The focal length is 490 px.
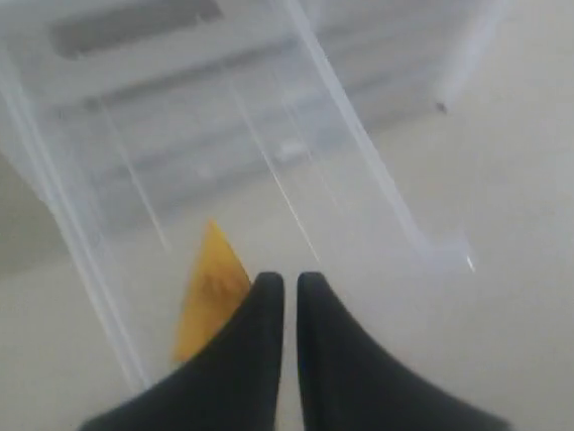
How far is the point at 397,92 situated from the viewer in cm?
41.3

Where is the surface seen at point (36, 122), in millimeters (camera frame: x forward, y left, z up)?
(267, 133, 50)

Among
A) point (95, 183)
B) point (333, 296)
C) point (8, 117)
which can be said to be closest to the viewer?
point (333, 296)

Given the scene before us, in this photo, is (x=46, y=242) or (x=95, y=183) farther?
(x=46, y=242)

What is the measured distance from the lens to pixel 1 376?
0.359 meters

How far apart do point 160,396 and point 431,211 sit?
0.378 meters

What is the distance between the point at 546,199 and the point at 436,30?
0.177 meters

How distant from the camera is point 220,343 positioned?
82 mm

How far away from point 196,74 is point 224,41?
27mm

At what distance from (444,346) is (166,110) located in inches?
10.06

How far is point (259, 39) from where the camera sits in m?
0.290

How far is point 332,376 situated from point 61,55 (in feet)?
0.744

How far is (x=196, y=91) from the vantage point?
30.5 cm

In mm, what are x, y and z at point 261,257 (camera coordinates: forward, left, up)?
(398, 20, -34)

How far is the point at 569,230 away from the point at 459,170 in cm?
9.9

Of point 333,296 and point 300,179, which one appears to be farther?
point 300,179

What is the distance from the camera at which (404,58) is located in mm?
374

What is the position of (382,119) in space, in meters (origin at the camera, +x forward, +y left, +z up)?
(0.444, -0.087, 0.087)

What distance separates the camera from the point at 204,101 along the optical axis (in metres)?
0.316

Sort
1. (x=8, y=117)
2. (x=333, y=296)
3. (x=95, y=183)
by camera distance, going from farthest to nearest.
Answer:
(x=95, y=183)
(x=8, y=117)
(x=333, y=296)

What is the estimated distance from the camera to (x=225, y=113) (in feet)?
1.105

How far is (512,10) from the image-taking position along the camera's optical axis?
20.76 inches

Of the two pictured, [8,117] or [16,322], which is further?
[16,322]
